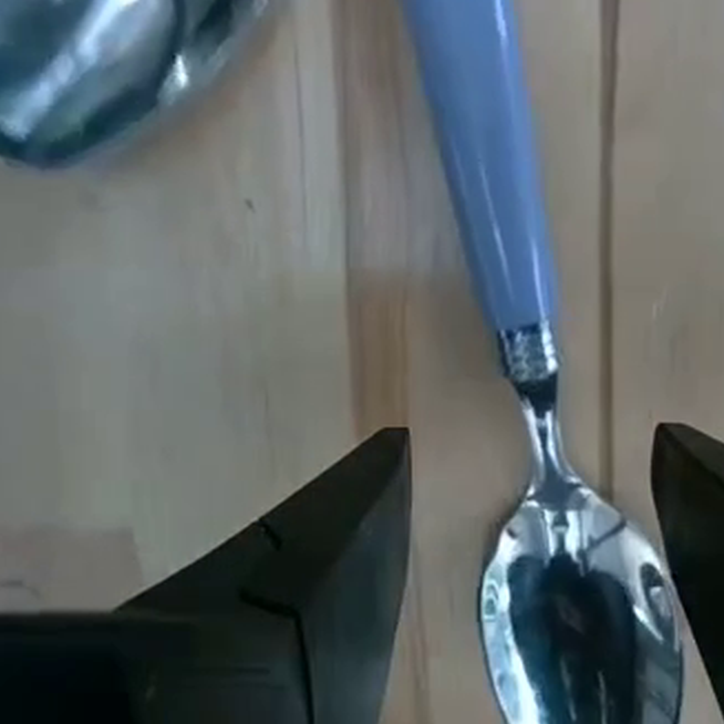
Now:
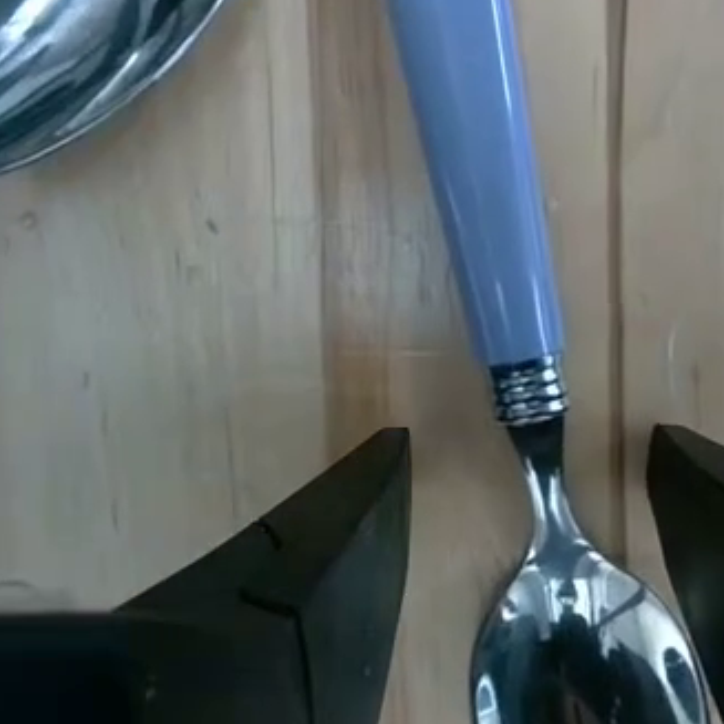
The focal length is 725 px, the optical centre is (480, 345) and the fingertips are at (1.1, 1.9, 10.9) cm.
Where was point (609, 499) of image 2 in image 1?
[599, 438]
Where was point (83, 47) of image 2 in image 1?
[143, 59]
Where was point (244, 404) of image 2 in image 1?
[280, 364]
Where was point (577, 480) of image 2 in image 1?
[570, 422]
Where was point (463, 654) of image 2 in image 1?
[472, 571]
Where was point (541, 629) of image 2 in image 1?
[538, 554]
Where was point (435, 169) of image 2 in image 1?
[446, 155]
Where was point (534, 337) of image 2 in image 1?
[534, 305]
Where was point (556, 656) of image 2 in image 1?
[551, 576]
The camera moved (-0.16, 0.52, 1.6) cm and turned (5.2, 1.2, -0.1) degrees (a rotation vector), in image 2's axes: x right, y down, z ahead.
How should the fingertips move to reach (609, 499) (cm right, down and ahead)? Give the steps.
Match in image 1: (599, 438)
Lens distortion: small
With the camera's turn undone = (599, 438) rotated by (-5.2, -1.2, 0.1) degrees = (585, 506)
Parallax in x = 585 − 609 = -24 px
Pixels from centre = 585 − 480 = 105 px
Depth = (focal length × move right − pixels from centre × move ahead) / parallax = (725 × (-0.16) − 105 × 1.6) / (-24) = (-116 − 168) / (-24) = -284 / (-24) = 11.8 cm
Right of the camera = (x − centre x) × depth / focal length = (609 − 480) × 11.8 / 725 = 2.1 cm
Down from the camera = (y − centre y) × depth / focal length = (499 − 345) × 11.8 / 725 = 2.5 cm
Offset = (right, down, depth) − fingertips = (2.1, 2.5, 11.8) − (1.1, 1.9, 10.9) = (1.0, 0.6, 0.9) cm
Between the fingers? maybe
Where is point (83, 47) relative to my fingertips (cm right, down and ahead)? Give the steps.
Match in image 1: (143, 59)
Lens distortion: small
With the camera's turn undone = (143, 59) rotated by (-5.2, -1.2, 0.1) degrees = (136, 130)
Parallax in y = 130 − 47 = 83 px
Pixels from centre = 130 − 345 = -215 px
Depth = (focal length × move down − pixels from centre × move ahead) / parallax = (725 × 0.52 − (-215) × 1.6) / 83 = (377 − (-344)) / 83 = 721 / 83 = 8.7 cm
Right of the camera = (x − centre x) × depth / focal length = (83 − 480) × 8.7 / 725 = -4.8 cm
Down from the camera = (y − centre y) × depth / focal length = (47 − 345) × 8.7 / 725 = -3.6 cm
Offset = (right, down, depth) − fingertips = (-4.8, -3.6, 8.7) − (1.1, 1.9, 10.9) = (-5.9, -5.5, -2.2) cm
Between the fingers? no
